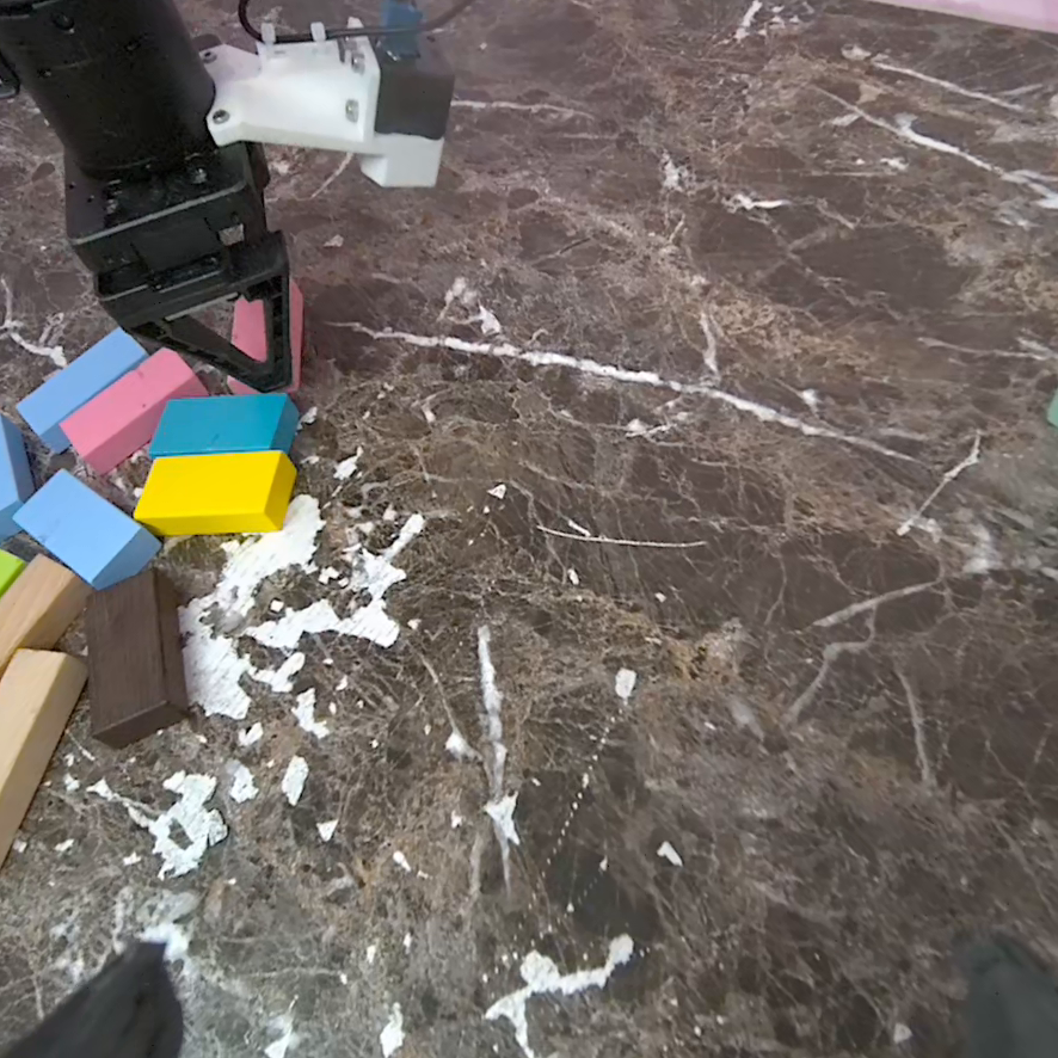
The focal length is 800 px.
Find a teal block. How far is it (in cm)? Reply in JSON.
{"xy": [221, 423], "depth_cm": 35.8}
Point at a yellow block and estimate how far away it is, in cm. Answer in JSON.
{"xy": [216, 492], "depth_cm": 33.8}
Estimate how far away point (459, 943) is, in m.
0.248
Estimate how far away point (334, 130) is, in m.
0.313
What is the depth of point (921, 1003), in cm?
22.1
